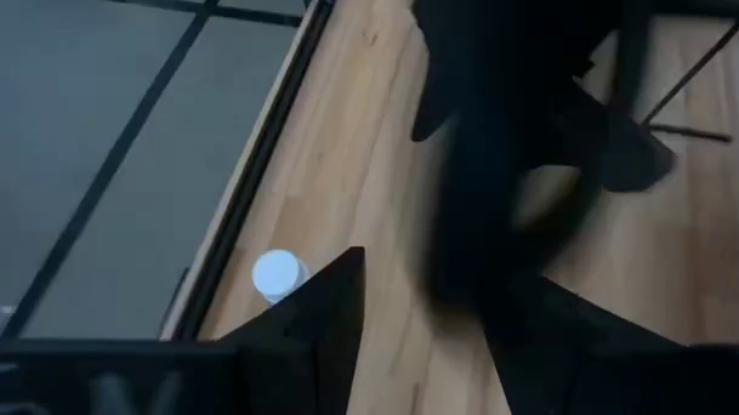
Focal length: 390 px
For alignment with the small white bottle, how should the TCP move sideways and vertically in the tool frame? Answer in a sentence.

The sideways and vertical offset from the gripper's axis to the small white bottle is 11.1 cm to the left and 13.1 cm down.

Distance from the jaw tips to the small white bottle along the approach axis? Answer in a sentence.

Counting only the direction the gripper points, the small white bottle is ahead of the jaw tips by 21.9 cm.

